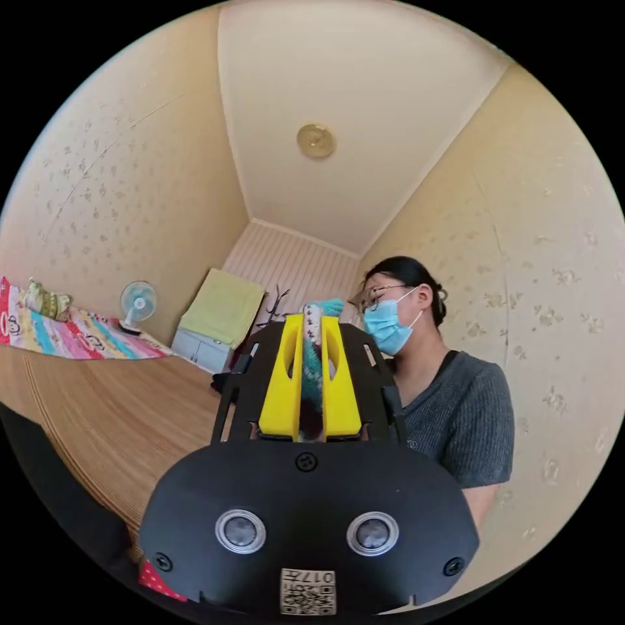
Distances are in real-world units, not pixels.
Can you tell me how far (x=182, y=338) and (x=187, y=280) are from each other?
38.69 inches

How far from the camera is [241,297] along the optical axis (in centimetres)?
318.1

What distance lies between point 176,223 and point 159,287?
924 mm

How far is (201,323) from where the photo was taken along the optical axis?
2850mm

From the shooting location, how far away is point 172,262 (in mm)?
2126

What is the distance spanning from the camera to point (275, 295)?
145.68 inches

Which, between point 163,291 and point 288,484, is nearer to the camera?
point 288,484

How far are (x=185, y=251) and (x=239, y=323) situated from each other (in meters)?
1.51

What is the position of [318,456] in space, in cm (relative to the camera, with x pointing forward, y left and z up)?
(4.9, -0.1, -4.3)

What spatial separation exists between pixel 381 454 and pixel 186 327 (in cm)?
351.2

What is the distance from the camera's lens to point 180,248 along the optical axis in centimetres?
218.5

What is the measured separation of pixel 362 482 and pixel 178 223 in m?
3.02

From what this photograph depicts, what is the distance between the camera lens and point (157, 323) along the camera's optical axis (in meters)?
2.20

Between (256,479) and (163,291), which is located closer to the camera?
(256,479)

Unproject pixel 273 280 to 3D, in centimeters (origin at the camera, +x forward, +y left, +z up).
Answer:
(374.9, 89.1, 80.6)

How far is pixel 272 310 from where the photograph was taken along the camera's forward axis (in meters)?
3.61

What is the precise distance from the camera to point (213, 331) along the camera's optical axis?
2884mm

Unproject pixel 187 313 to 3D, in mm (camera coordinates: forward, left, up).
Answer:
(2806, 2260, 107)

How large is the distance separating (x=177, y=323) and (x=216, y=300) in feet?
2.70

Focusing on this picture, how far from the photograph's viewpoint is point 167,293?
225.4cm
